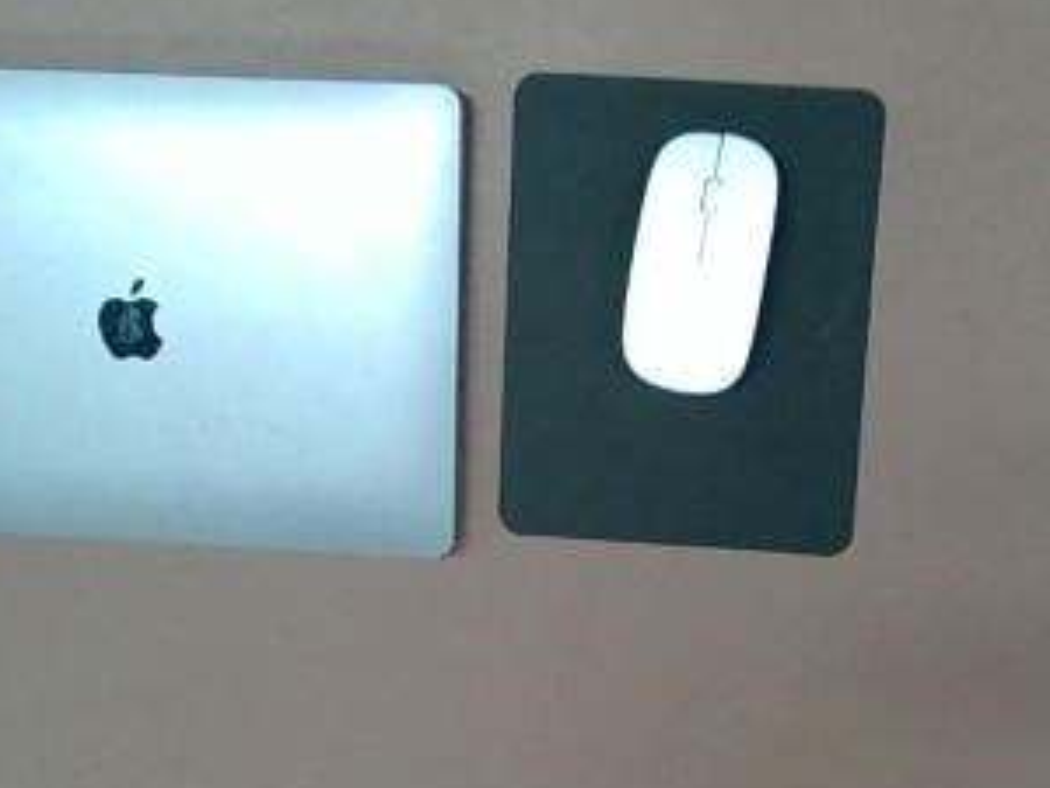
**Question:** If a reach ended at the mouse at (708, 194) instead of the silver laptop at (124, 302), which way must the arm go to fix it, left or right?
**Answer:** Left

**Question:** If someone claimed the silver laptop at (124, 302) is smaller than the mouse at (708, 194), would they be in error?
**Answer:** Yes

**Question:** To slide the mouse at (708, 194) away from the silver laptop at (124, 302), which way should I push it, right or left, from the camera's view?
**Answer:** Right

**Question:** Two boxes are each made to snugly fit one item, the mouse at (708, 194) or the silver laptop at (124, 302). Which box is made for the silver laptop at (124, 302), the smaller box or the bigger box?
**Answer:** The bigger box

